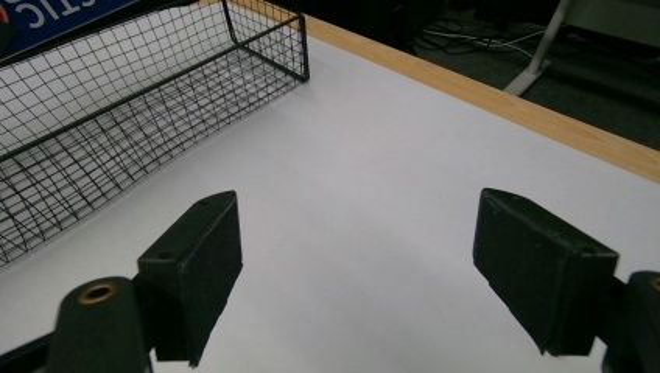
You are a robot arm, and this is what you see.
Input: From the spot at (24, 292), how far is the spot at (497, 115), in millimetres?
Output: 438
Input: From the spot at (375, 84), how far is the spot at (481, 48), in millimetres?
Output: 1646
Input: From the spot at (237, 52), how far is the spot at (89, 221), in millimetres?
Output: 277
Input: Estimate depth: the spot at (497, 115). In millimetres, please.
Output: 353
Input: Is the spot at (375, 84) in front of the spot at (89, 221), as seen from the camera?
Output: No
